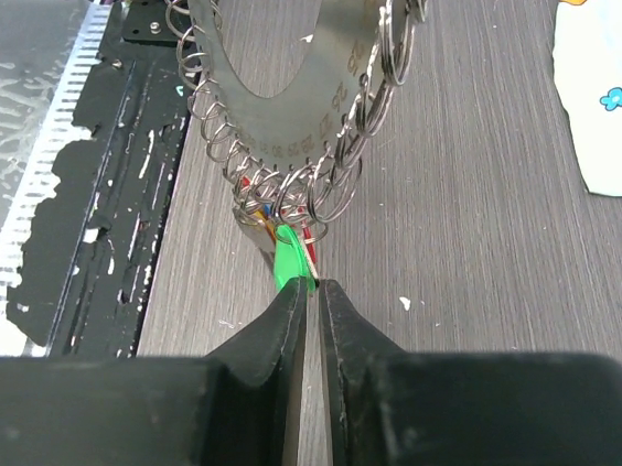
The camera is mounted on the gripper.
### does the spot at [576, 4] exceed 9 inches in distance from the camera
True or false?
true

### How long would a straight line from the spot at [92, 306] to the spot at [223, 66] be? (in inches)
around 9.3 inches

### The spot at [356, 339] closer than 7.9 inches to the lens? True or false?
true

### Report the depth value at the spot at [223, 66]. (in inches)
around 6.4 inches

